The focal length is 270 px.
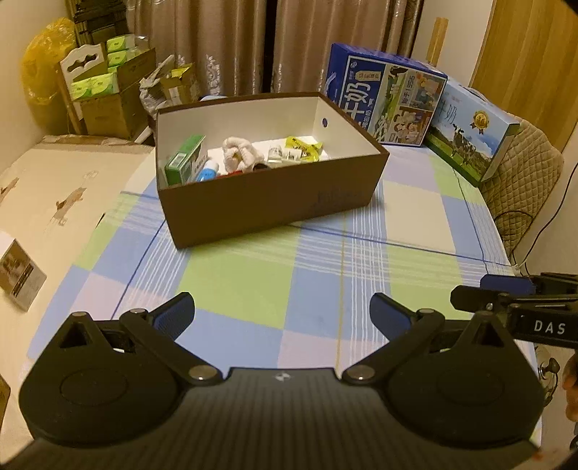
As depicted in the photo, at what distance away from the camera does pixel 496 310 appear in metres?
0.137

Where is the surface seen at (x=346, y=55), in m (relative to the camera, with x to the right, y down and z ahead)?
(0.128, -0.348, 0.450)

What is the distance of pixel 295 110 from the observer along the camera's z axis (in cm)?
54.8

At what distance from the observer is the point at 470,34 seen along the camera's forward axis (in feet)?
1.679

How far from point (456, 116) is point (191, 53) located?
163.0 centimetres

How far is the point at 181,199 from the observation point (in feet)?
1.022

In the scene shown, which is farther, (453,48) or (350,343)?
(453,48)

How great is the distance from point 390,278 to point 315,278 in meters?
0.119

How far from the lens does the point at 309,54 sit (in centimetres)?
133.9

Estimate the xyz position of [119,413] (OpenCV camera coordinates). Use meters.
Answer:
(-0.035, 0.039, 0.039)

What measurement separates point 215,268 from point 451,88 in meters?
0.691

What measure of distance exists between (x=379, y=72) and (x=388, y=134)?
175 millimetres

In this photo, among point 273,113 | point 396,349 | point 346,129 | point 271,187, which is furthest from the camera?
point 273,113

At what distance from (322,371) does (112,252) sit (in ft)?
1.341

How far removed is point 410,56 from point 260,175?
4.662 feet

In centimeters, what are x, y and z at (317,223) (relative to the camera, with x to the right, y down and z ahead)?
(5.7, -1.0, 44.4)

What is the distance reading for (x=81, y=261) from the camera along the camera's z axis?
340 millimetres

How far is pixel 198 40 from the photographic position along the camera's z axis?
53.89 inches

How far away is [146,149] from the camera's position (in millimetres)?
1004

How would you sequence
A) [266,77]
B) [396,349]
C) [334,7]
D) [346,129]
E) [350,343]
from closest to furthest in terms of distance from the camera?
[396,349], [350,343], [346,129], [334,7], [266,77]

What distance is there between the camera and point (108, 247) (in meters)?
0.365

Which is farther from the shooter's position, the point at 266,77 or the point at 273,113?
the point at 266,77
